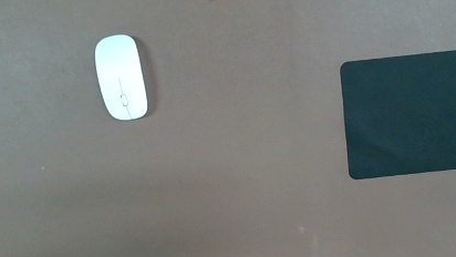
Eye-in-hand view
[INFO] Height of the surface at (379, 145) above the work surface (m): 0.00
